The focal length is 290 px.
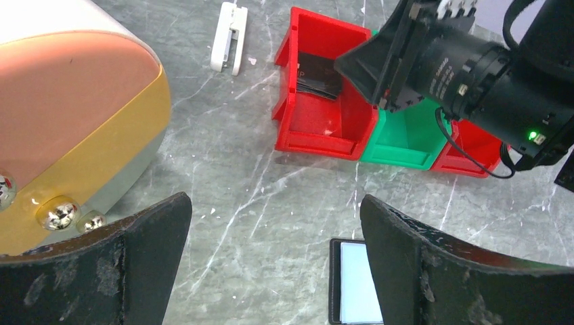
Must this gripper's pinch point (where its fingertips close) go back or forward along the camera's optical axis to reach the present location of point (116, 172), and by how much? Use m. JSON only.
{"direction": "forward", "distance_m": 0.092}

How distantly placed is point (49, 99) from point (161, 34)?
0.309m

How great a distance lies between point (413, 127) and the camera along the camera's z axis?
18.48 inches

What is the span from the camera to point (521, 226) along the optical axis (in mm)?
513

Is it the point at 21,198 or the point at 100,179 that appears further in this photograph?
the point at 100,179

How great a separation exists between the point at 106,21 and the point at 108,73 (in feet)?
0.086

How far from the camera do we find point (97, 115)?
0.165 metres

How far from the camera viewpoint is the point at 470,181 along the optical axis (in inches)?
19.80

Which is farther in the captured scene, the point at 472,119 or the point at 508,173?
the point at 508,173

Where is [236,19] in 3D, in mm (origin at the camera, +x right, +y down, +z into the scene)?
(-69, -200, 403)

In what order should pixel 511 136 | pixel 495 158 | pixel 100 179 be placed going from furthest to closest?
pixel 495 158
pixel 100 179
pixel 511 136

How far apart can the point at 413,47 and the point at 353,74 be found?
8.7 cm

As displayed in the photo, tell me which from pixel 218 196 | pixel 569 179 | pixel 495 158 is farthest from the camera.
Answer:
pixel 495 158

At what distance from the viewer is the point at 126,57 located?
6.06 inches

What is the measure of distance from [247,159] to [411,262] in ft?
1.017

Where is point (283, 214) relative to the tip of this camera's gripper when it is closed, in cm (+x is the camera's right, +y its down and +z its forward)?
(0.3, 4.8, 23.0)

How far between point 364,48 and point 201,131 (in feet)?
0.714

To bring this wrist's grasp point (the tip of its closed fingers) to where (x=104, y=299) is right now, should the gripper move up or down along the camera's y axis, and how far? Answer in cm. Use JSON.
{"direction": "down", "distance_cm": 1.9}

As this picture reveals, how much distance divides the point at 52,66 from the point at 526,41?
0.823 feet

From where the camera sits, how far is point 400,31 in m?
0.235

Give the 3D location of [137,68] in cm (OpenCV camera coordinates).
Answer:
(-8.7, -5.6, 16.8)

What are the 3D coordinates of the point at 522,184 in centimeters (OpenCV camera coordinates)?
(44.6, 3.8, 54.4)

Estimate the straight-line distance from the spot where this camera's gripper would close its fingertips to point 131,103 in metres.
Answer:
0.116

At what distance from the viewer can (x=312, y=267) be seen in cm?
37.3

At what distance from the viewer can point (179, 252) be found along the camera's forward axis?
0.133m

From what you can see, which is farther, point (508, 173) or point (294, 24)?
point (508, 173)

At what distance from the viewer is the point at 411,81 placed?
0.244m
